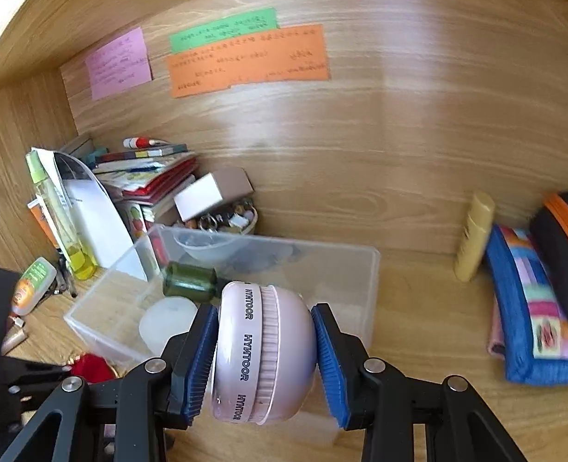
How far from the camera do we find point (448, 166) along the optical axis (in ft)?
0.908

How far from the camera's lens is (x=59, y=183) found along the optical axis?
9.05 inches

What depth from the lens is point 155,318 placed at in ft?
0.830

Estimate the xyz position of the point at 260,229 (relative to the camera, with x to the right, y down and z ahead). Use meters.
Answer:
(-0.033, -0.002, 0.407)

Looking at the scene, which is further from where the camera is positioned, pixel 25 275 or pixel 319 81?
pixel 25 275

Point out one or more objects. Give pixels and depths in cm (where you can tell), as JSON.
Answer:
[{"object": "cream bottle", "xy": [475, 234], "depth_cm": 25.2}, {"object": "white box", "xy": [198, 194], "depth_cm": 32.0}, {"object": "blue pouch", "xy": [528, 307]}, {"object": "clear plastic bin", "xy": [359, 258]}, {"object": "round pink case", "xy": [262, 350], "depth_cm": 8.7}]

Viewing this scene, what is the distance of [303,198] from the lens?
362 millimetres

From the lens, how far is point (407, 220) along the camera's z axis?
1.078 ft

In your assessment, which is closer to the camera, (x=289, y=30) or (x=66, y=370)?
(x=66, y=370)

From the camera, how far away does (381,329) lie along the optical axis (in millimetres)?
258

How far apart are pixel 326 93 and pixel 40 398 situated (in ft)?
1.232

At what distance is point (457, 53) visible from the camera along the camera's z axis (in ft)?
0.678

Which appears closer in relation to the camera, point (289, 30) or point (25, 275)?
point (289, 30)

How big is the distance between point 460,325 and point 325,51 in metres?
0.313

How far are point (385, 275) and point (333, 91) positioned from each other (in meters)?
0.215

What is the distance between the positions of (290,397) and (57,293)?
0.444 meters

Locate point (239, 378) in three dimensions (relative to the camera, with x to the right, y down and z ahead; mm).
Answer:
(-14, 48, 83)

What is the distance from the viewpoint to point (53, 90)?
34.4 centimetres
